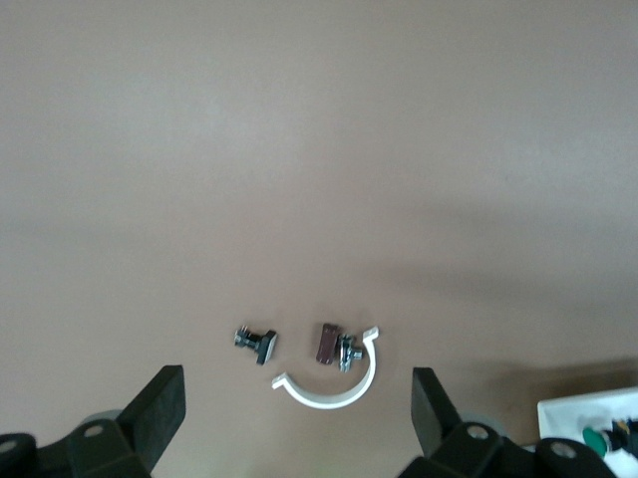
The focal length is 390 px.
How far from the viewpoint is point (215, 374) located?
667mm

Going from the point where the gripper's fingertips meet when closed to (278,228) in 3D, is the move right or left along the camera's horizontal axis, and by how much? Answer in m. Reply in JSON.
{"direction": "left", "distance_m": 0.058}

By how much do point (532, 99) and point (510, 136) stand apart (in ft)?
0.19

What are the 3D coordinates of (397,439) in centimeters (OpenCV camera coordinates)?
(13.1, 34.4, 67.2)

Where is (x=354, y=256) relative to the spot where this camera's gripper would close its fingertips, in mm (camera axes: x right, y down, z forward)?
(61, -42, 447)

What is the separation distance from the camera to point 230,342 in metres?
0.65

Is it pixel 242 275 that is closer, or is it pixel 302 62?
pixel 302 62

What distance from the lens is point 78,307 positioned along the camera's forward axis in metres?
0.65

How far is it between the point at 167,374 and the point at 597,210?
0.65 metres

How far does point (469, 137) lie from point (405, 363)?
373mm

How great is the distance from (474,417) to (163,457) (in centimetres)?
56.2

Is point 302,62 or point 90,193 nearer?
point 302,62

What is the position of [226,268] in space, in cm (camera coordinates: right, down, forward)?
(-15.5, 4.1, 62.7)

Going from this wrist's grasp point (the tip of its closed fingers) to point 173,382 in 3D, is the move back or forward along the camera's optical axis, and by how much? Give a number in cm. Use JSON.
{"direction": "back", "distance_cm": 2.3}

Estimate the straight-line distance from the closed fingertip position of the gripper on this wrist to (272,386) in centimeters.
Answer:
53.6

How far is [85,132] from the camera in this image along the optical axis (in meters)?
0.59

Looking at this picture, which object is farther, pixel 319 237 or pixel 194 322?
pixel 194 322

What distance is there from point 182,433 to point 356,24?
2.415 ft

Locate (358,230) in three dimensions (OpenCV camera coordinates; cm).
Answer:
(5.6, -2.0, 60.2)

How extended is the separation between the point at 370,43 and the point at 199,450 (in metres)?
0.74

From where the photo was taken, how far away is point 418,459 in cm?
8.9

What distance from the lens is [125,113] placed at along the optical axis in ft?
1.92

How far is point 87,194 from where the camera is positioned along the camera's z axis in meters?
0.61

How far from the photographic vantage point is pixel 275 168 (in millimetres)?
590

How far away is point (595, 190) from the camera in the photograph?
0.57 metres
